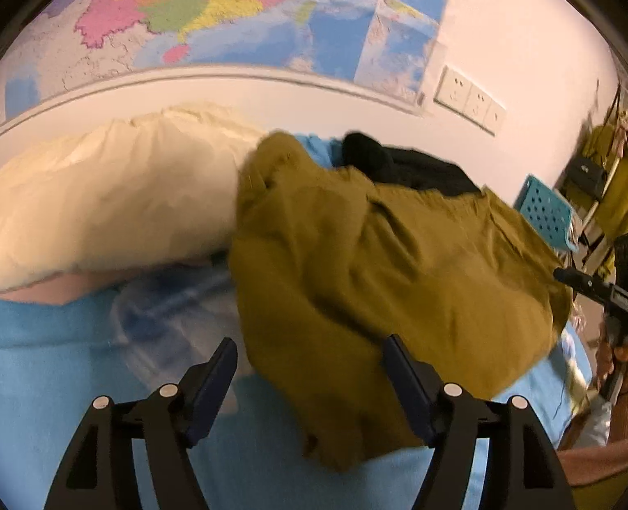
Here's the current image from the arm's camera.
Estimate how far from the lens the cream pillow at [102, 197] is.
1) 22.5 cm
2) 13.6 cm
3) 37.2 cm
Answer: 2
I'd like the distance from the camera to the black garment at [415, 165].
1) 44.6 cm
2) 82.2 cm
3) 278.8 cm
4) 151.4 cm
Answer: 1
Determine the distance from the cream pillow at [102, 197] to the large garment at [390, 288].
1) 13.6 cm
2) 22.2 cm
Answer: 2
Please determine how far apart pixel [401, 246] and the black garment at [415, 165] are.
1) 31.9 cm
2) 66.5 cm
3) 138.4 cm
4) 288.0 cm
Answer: 1
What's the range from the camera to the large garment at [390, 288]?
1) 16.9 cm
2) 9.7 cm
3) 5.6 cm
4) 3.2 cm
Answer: 1
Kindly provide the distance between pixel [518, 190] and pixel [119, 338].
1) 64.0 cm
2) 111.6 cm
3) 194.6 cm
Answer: 2
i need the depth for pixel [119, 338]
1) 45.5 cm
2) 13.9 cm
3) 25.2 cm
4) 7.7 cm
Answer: 2
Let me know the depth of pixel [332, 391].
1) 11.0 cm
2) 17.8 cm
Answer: 1
